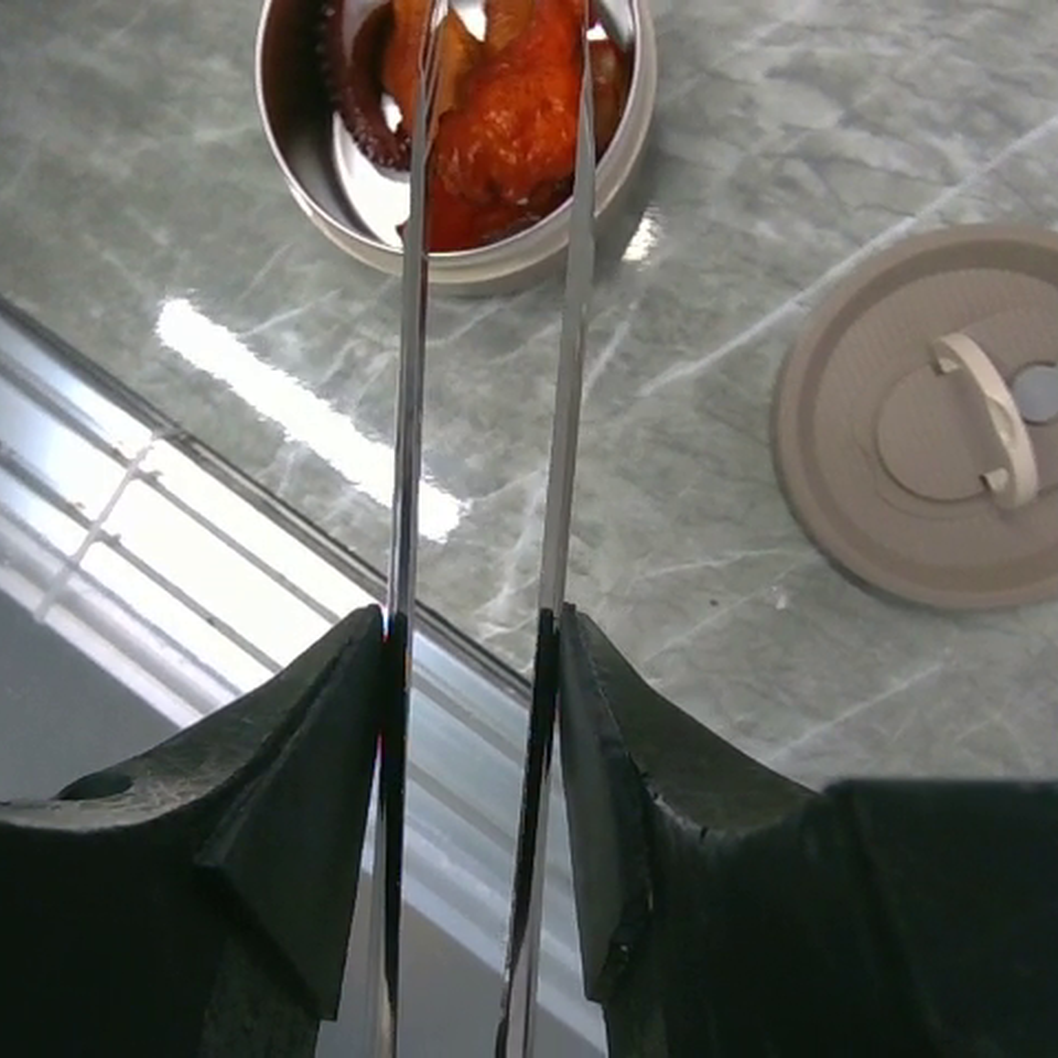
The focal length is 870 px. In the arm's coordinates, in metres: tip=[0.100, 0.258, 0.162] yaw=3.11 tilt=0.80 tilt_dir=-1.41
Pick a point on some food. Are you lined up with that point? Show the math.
Food: at (505, 166)
Going straight down, the gripper lands at: (575, 538)
Error right in the picture ≈ -0.017 m
Error up in the picture ≈ 0.114 m
Picture right, in the arm's axes = (cos(yaw), sin(yaw)) = (cos(3.11), sin(3.11)) = (-1.000, 0.032)
Picture up, in the arm's axes = (-sin(yaw), cos(yaw)) = (-0.032, -1.000)
Move = error right × picture right + error up × picture up = -0.017 × (-1.000, 0.032) + 0.114 × (-0.032, -1.000) = (0.013, -0.115) m
Target = tip + move = (0.100, 0.258) + (0.013, -0.115) = (0.113, 0.143) m
Distance to move = √(0.013² + (-0.115)²) = 0.116 m
Lined up (within 0.02 m)? 0.116 ≥ 0.02, so no
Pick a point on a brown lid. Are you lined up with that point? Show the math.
Brown lid: at (1008, 351)
Going straight down, the gripper lands at: (575, 538)
Error right in the picture ≈ 0.129 m
Error up in the picture ≈ 0.060 m
Picture right, in the arm's axes = (cos(yaw), sin(yaw)) = (cos(3.11), sin(3.11)) = (-1.000, 0.032)
Picture up, in the arm's axes = (-sin(yaw), cos(yaw)) = (-0.032, -1.000)
Move = error right × picture right + error up × picture up = 0.129 × (-1.000, 0.032) + 0.060 × (-0.032, -1.000) = (-0.131, -0.056) m
Target = tip + move = (0.100, 0.258) + (-0.131, -0.056) = (-0.031, 0.202) m
Distance to move = √((-0.131)² + (-0.056)²) = 0.142 m
Lined up (within 0.02 m)? 0.142 ≥ 0.02, so no
